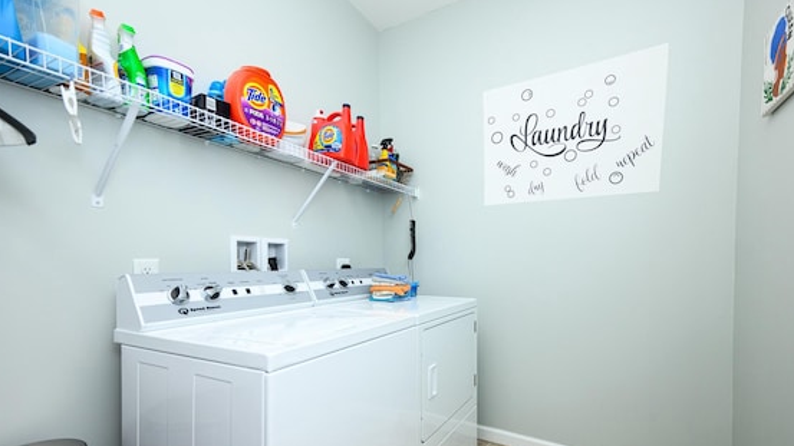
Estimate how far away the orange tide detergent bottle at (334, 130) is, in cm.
176.6
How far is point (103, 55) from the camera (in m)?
1.035
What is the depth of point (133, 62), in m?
1.100
